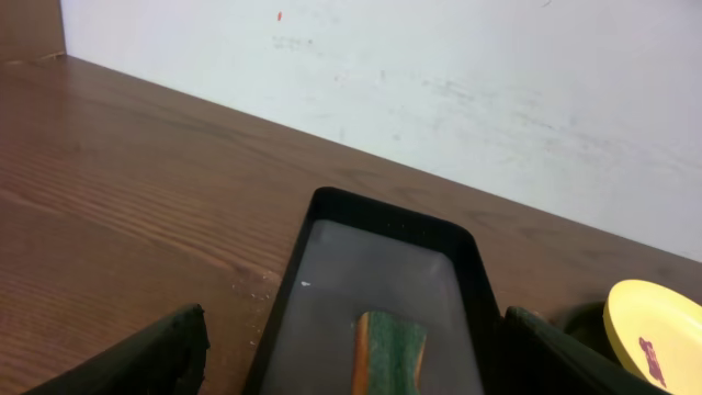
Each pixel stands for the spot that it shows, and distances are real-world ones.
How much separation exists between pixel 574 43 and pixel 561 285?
339mm

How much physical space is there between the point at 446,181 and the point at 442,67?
188 millimetres

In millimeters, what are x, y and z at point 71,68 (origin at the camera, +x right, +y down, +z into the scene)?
(-453, -207, 564)

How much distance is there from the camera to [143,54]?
0.581 meters

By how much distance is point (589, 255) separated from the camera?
54.1cm

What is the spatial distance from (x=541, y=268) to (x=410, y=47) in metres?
0.361

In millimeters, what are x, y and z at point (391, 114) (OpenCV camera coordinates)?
(59, -136, 581)

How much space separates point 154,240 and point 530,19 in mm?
543

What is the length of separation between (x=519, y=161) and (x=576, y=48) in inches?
7.16

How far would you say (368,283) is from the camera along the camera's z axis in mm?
352

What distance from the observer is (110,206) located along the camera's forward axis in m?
0.340

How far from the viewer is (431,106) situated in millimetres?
567

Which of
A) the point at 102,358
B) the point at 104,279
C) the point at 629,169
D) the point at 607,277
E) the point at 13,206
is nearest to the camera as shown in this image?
the point at 102,358

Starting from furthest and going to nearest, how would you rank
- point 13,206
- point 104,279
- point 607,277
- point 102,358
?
point 607,277 > point 13,206 > point 104,279 > point 102,358

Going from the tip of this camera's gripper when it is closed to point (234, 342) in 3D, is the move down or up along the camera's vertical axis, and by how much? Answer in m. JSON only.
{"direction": "down", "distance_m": 0.073}

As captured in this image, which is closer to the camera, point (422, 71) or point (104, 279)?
point (104, 279)

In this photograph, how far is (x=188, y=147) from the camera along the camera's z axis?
467mm

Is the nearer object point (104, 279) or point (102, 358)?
point (102, 358)

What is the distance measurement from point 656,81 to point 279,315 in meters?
0.609

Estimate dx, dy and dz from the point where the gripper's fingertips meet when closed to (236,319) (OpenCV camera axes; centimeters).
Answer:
(-9.2, 6.2, 18.3)

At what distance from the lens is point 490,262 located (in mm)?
448

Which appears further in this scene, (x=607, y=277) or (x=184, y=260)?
(x=607, y=277)

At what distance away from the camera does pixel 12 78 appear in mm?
486

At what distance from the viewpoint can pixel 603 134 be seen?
1.826ft

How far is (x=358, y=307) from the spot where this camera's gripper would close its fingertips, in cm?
23.7

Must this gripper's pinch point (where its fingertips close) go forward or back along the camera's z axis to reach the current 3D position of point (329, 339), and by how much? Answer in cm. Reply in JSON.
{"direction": "forward", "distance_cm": 19.2}

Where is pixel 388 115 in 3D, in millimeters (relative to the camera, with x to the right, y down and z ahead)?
(55, -135, 583)
